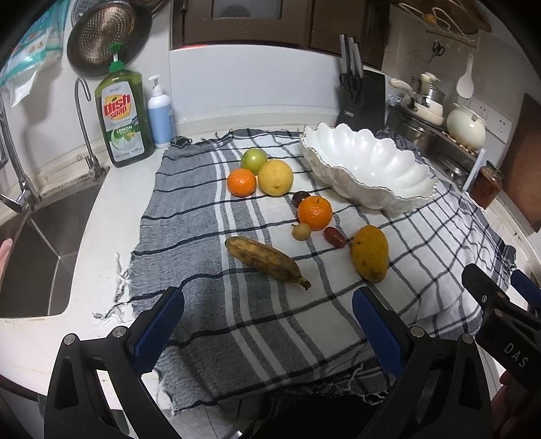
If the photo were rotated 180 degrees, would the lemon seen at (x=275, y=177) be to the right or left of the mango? right
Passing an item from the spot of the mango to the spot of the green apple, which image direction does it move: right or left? left
